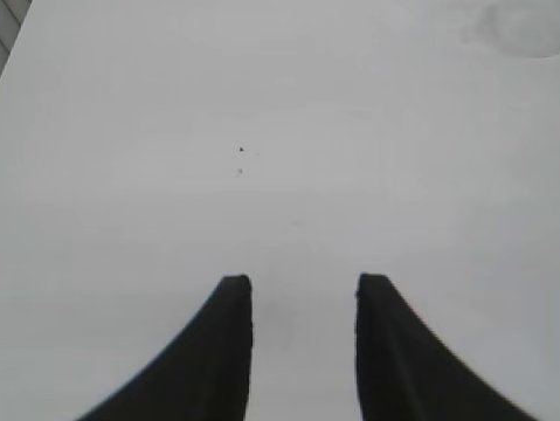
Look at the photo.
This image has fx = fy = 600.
Question: Need depth of the point at <497, 401> from the camera.
Answer: about 7.9cm

Question: Check which of the point at <209, 176> and the point at <387, 309> is farther from the camera.
Answer: the point at <209, 176>

Question: Let me know the depth of the point at <146, 236>.
Answer: about 42.2cm

Question: Estimate the camera's range to the point at <451, 230>.
Answer: about 40.2cm

Question: How far off is the point at <265, 8> from whoever took this picture?
Answer: about 53.6cm

Question: Could you estimate how far the point at <334, 387> is from the camera?
Answer: about 35.8cm

